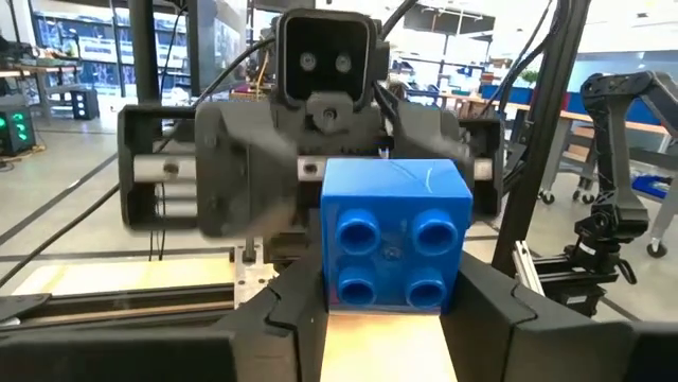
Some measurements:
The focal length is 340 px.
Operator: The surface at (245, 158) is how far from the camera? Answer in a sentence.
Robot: Looking through the camera, the surface at (245, 158) is about 5.7in away.
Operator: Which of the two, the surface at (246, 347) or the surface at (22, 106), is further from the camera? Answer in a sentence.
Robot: Of the pair the surface at (246, 347) and the surface at (22, 106), the one farther out is the surface at (22, 106).
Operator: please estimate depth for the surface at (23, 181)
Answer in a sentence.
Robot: The estimated depth of the surface at (23, 181) from the camera is 114.4in.
